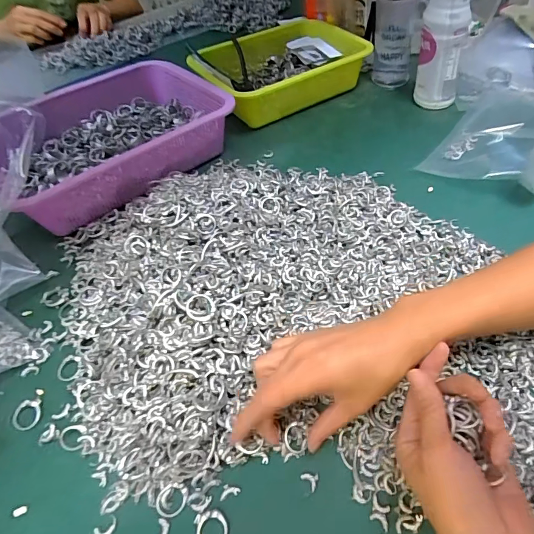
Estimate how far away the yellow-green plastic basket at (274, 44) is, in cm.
69.9
